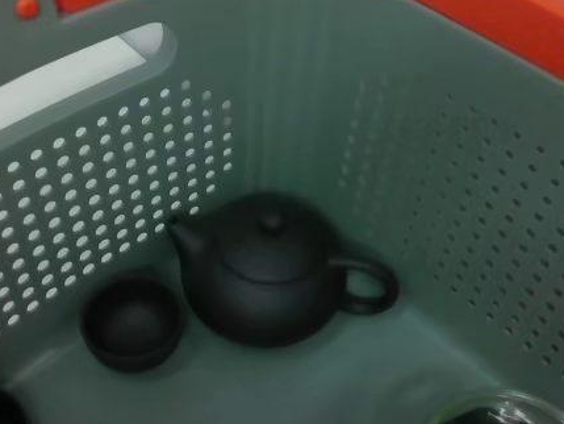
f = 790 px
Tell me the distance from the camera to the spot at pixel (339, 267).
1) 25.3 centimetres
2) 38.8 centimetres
2) 38.8 centimetres
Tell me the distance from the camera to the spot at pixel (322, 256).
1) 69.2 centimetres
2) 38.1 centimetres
2) 38.1 centimetres
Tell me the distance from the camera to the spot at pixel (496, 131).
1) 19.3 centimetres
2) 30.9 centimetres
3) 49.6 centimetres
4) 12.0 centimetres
2) 30.9 centimetres
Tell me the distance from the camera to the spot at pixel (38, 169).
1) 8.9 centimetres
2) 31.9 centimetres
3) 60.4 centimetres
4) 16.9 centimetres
2) 31.9 centimetres
